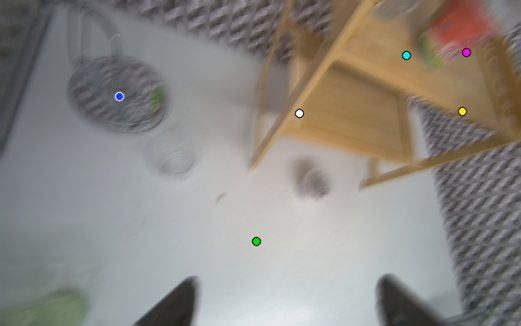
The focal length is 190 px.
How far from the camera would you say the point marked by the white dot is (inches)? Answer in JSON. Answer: {"estimate_in": 12.5}
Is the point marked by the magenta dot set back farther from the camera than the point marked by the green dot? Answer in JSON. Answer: {"estimate": false}
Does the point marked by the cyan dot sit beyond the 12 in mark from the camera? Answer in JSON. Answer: {"estimate": false}
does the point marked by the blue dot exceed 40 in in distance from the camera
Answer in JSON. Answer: {"estimate": false}
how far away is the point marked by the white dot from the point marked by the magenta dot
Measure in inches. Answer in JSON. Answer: {"estimate_in": 8.2}
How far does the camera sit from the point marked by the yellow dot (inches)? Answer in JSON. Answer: {"estimate_in": 8.5}
